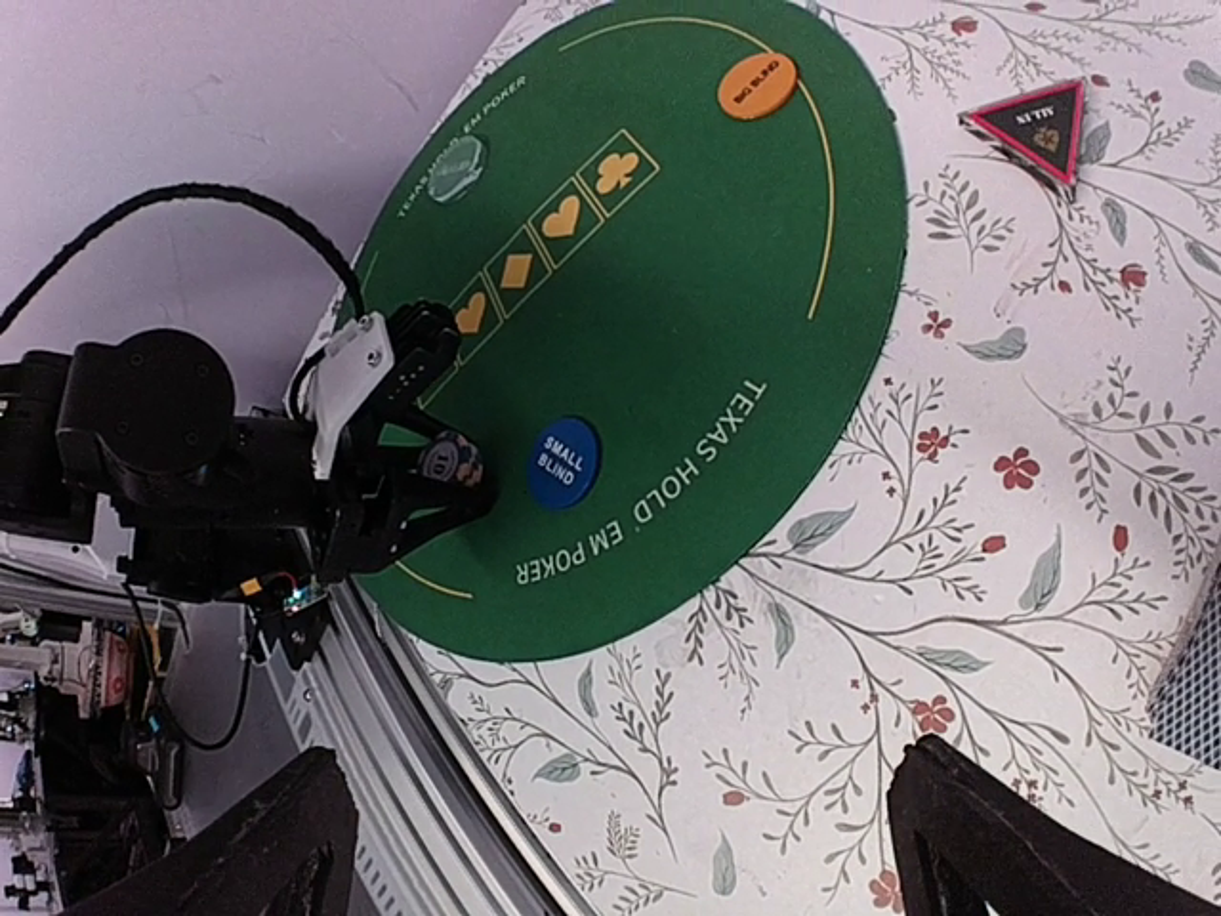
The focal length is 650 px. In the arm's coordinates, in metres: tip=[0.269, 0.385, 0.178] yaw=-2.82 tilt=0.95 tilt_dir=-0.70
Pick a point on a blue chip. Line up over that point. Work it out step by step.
Blue chip: pixel (565, 457)
Spot straight below the gripper: (883, 700)
Gap right in the picture ≈ -0.148 m
Gap up in the picture ≈ 0.127 m
Picture right, in the arm's axes = (cos(yaw), sin(yaw)) = (cos(-2.82), sin(-2.82)) = (-0.949, -0.316)
Picture up, in the arm's axes = (-sin(yaw), cos(yaw)) = (0.316, -0.949)
Move = gap right · picture right + gap up · picture up = -0.148 · (-0.949, -0.316) + 0.127 · (0.316, -0.949) = (0.181, -0.074) m
Goal = tip + move = (0.269, 0.385) + (0.181, -0.074) = (0.450, 0.311) m
Length of the move = √(0.181² + (-0.074)²) = 0.196 m
Lined up to begin with (within 0.02 m)? 0.196 ≥ 0.02, so no
